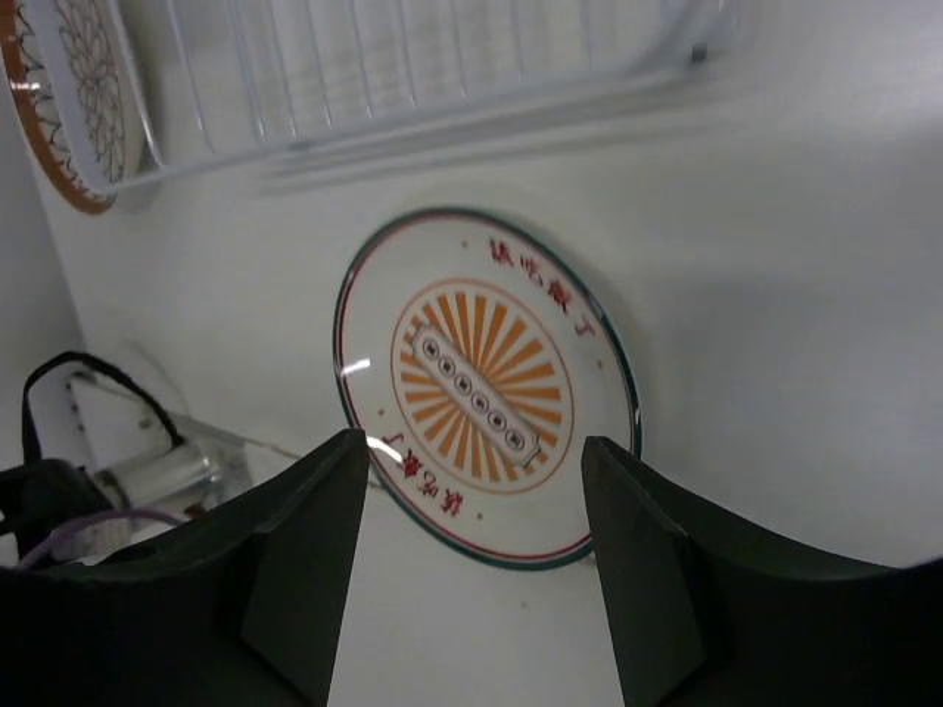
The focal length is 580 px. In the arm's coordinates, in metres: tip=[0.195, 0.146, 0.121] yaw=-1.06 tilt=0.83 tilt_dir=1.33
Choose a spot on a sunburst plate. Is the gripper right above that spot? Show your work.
Sunburst plate: pixel (484, 385)
Spot straight below the gripper: (665, 332)
Error right in the picture ≈ -0.096 m
Error up in the picture ≈ -0.045 m
Picture right, in the arm's axes = (cos(yaw), sin(yaw)) = (cos(-1.06), sin(-1.06)) = (0.489, -0.872)
Picture up, in the arm's axes = (-sin(yaw), cos(yaw)) = (0.872, 0.489)
Move = error right * picture right + error up * picture up = -0.096 * (0.489, -0.872) + (-0.045) * (0.872, 0.489) = (-0.086, 0.062) m
New position = tip + move = (0.195, 0.146) + (-0.086, 0.062) = (0.109, 0.208) m
Length of the move = sqrt((-0.086)^2 + 0.062^2) = 0.106 m
Lined up (within 0.02 m)? 0.106 >= 0.02, so no
